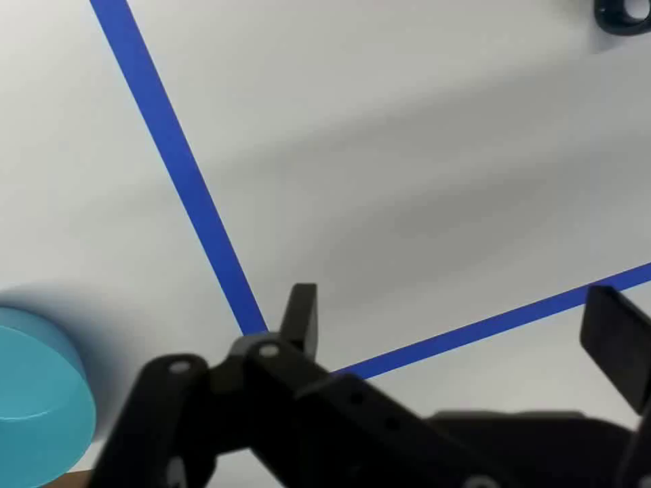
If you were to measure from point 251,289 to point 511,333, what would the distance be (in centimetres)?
27.8

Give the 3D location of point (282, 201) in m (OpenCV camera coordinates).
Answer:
(-0.036, -0.036, 0.429)

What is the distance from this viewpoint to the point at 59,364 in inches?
17.26

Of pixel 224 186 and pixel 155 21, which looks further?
pixel 224 186

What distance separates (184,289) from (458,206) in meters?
0.259

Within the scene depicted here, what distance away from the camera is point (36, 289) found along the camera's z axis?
43.5 cm

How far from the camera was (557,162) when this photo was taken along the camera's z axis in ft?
1.462

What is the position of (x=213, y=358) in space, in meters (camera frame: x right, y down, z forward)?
(-0.107, 0.110, 0.484)

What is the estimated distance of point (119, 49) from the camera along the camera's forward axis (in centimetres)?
36.8

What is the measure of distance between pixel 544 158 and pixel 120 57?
359 mm

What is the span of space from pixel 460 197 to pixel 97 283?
0.328 metres

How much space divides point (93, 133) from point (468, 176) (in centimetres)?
31.0

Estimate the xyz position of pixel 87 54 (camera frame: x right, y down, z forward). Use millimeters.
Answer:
(-169, -135, 367)

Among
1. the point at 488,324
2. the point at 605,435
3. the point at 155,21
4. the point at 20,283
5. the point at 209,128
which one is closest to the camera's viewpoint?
the point at 605,435

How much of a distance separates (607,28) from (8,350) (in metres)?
0.552

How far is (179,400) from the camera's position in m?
0.099

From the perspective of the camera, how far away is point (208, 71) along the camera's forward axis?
381mm

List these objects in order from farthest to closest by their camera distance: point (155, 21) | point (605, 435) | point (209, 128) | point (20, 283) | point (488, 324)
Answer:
point (488, 324)
point (20, 283)
point (209, 128)
point (155, 21)
point (605, 435)

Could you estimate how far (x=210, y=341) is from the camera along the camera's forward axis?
0.477 meters

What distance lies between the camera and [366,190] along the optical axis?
43.5 cm

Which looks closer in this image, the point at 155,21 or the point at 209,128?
the point at 155,21

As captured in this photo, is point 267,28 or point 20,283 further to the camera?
point 20,283

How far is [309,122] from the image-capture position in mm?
405
